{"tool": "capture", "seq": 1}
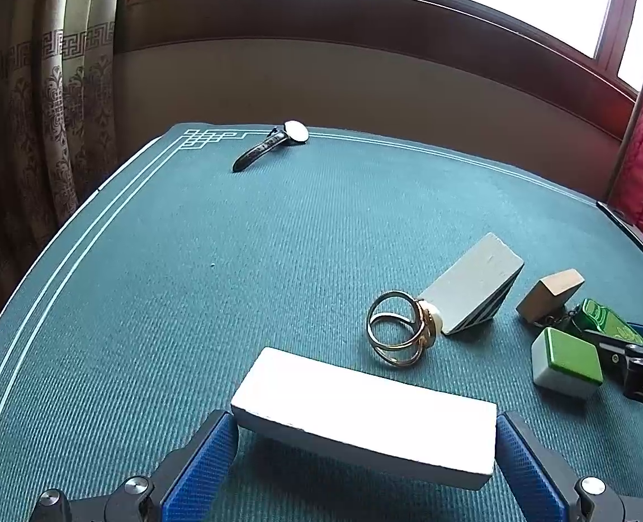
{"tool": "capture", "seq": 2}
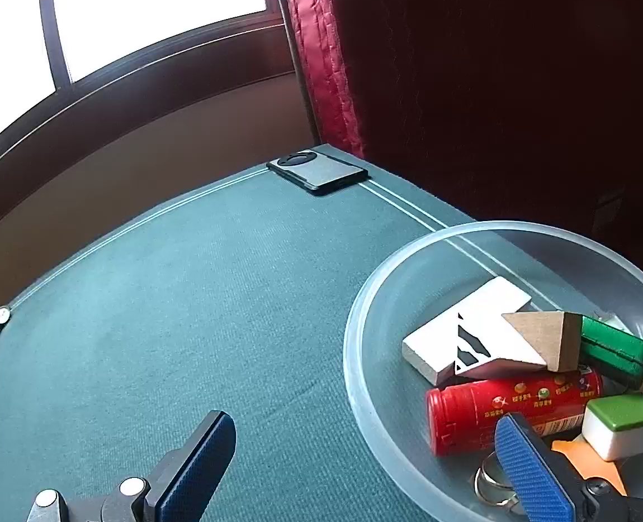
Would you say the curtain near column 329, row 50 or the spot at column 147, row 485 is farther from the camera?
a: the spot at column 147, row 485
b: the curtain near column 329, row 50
b
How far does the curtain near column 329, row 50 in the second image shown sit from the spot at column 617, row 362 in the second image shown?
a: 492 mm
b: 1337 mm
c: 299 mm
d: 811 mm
a
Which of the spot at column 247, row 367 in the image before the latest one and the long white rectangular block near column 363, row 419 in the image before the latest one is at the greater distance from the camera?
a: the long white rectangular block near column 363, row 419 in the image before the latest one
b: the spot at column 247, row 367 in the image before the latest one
b
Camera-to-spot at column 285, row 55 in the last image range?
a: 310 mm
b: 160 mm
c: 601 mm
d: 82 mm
c
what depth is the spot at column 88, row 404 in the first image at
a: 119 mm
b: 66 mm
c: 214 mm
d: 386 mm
a
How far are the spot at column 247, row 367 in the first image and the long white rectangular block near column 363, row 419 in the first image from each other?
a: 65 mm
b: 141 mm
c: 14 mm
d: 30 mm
a
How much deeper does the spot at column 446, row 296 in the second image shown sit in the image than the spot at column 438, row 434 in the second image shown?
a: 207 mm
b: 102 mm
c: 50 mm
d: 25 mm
b
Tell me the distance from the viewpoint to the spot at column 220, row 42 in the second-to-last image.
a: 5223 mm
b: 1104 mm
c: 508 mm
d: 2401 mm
c
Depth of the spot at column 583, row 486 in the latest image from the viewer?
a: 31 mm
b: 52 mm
b
